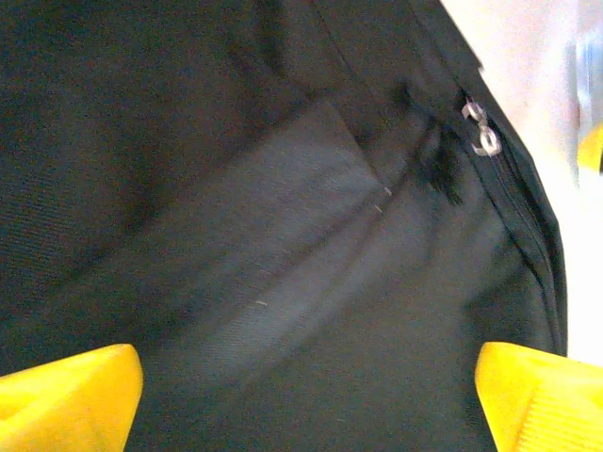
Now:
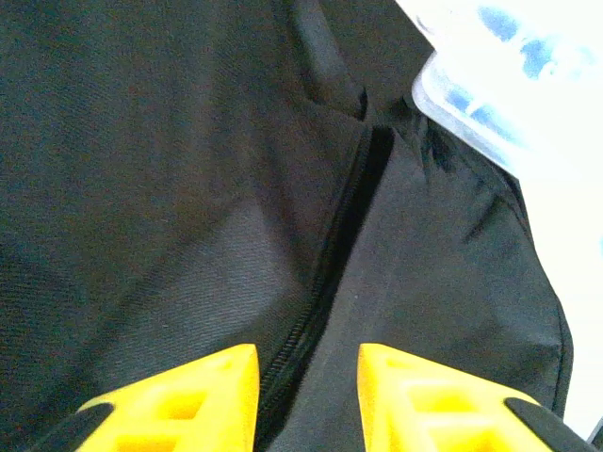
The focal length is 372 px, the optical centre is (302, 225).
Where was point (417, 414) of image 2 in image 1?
on the gripper
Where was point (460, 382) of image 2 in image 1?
on the gripper
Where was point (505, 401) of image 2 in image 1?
on the gripper
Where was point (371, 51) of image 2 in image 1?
out of view
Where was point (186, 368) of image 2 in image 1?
on the gripper
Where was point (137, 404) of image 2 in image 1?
on the gripper
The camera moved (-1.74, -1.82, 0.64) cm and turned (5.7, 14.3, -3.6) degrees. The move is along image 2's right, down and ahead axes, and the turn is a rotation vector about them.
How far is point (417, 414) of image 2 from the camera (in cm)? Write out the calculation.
Same point in image 1: it moves with the camera, so can't triangulate
Estimated depth: about 6.0 cm
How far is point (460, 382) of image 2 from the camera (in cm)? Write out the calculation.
Same point in image 1: it moves with the camera, so can't triangulate
Estimated depth: about 7.0 cm
